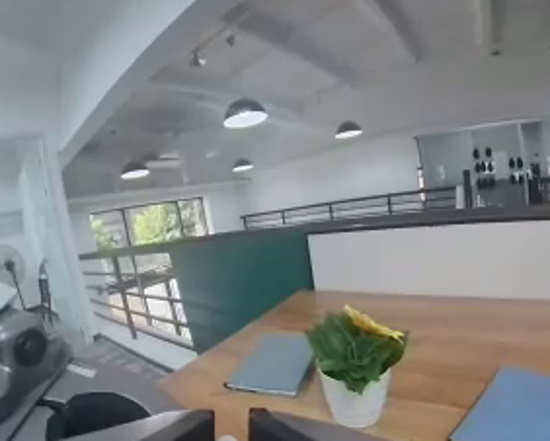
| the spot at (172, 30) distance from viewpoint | 1.44 m. |
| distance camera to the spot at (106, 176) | 4.66 m. |
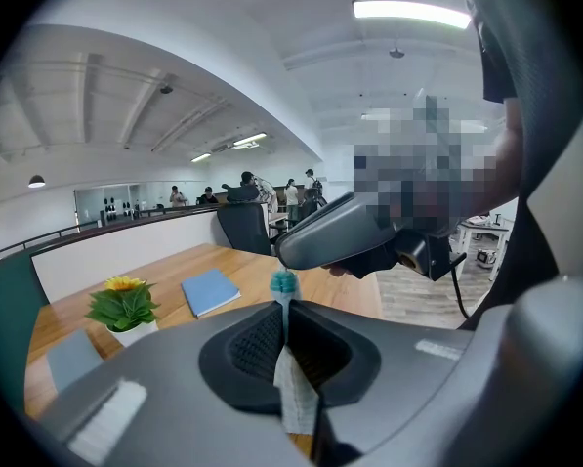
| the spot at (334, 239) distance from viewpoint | 0.08 m. |
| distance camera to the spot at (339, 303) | 0.39 m. |
